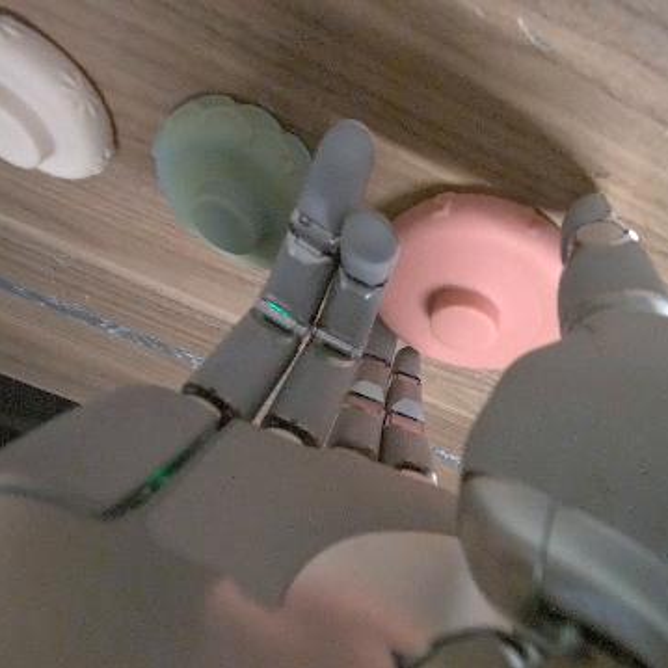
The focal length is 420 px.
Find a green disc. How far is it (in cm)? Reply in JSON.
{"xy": [227, 172], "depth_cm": 13.4}
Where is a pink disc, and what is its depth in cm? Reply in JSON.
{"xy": [462, 298], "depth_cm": 14.8}
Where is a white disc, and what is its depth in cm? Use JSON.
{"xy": [25, 93], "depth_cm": 13.4}
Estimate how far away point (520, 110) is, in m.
0.117
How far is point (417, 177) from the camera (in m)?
0.141
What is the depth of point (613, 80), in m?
0.106
